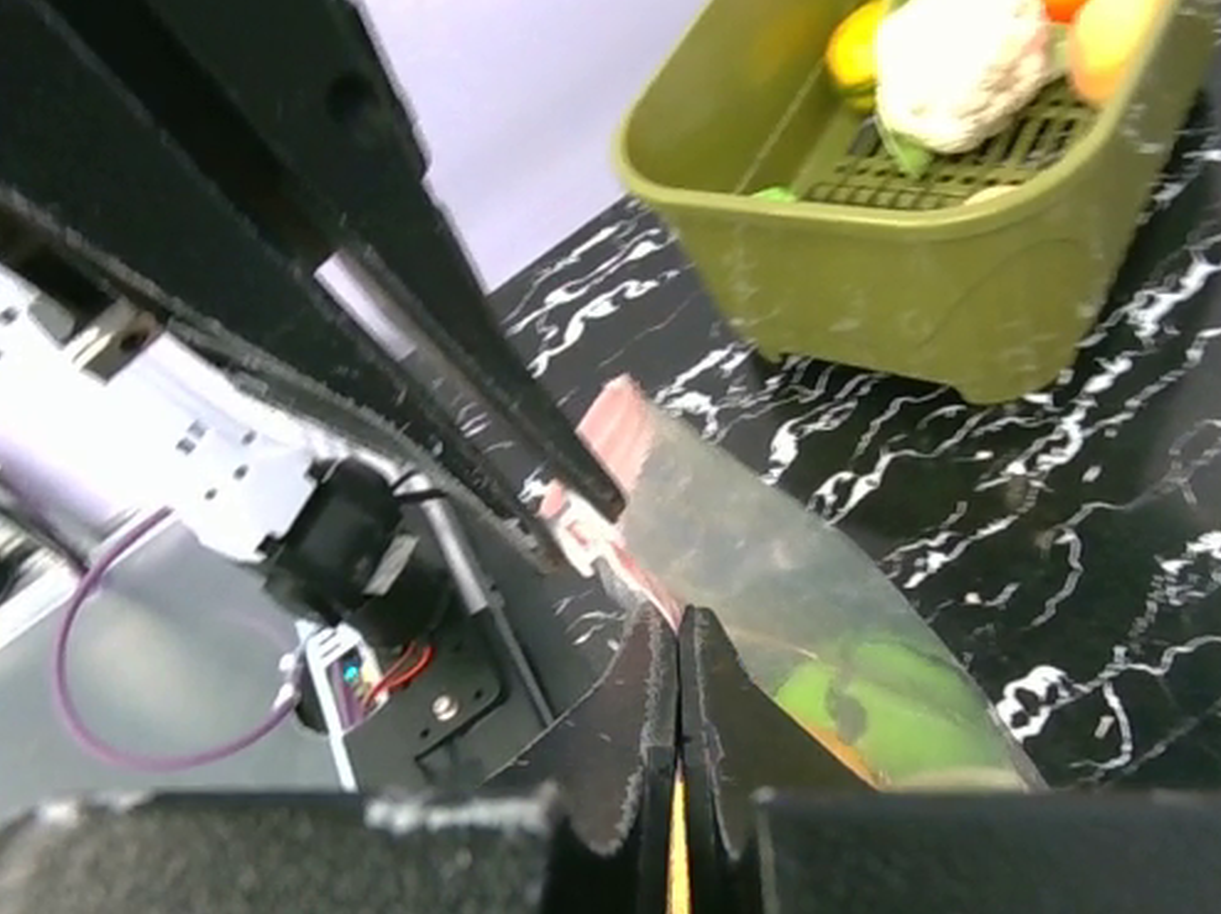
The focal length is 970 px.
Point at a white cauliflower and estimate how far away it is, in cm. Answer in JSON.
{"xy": [962, 58], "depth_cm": 59.1}
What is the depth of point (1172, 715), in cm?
44.2
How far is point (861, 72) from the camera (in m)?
0.656
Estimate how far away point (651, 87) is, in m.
0.566
